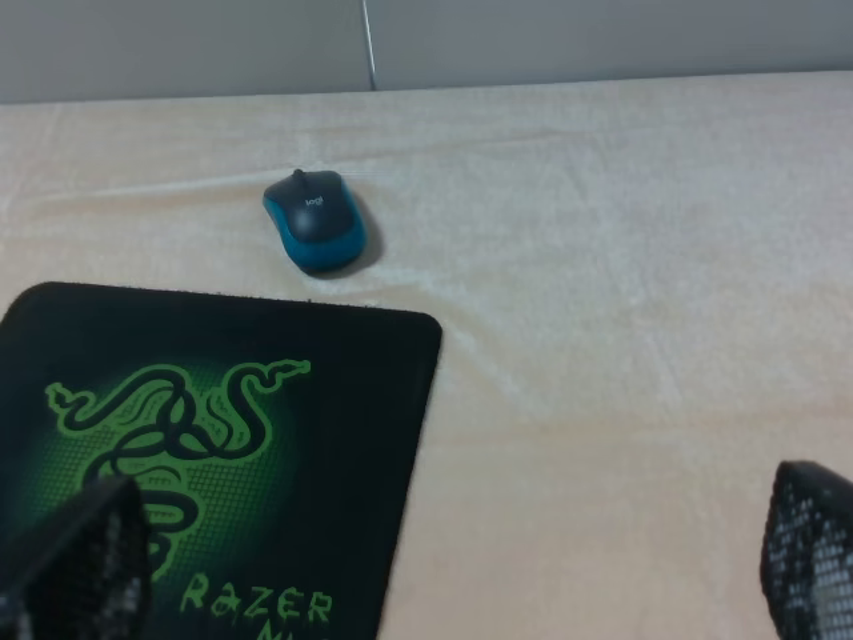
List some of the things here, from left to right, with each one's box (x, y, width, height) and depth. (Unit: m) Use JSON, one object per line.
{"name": "black green mouse pad", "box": [0, 284, 441, 356], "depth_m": 0.435}
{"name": "blue black computer mouse", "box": [264, 169, 103, 103], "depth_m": 0.507}

